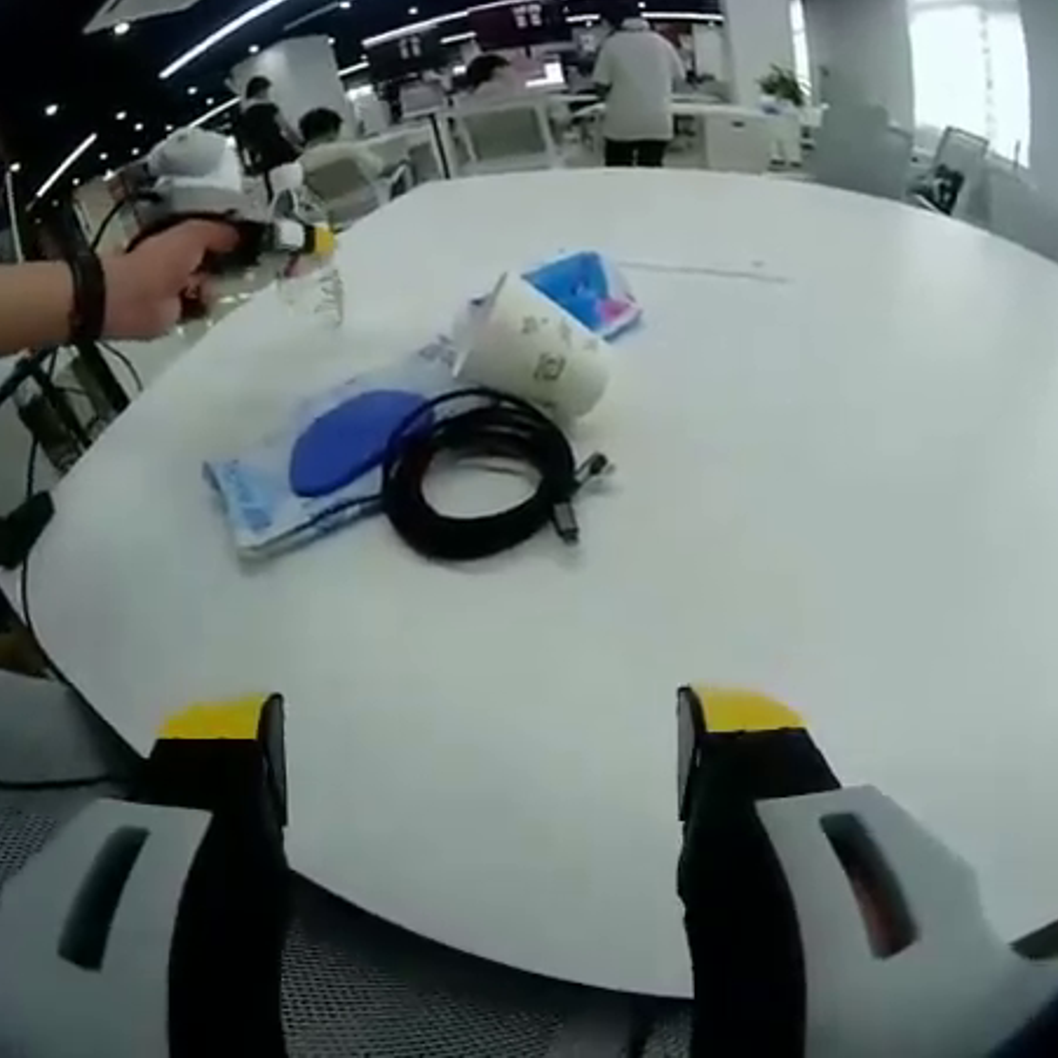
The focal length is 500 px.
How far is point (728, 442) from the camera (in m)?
0.271
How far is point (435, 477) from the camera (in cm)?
30.2
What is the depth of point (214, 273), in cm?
32.2
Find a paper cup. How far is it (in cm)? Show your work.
Location: (524, 348)
Edges: (520, 395), (553, 304)
Apparent size = √((553 − 520)² + (395 − 304)²) = 97 px
True size ≈ 5.6 cm
Distance from the camera = focal length × true size ÷ apparent size = 500 × 5.6 ÷ 97 = 28.9 cm
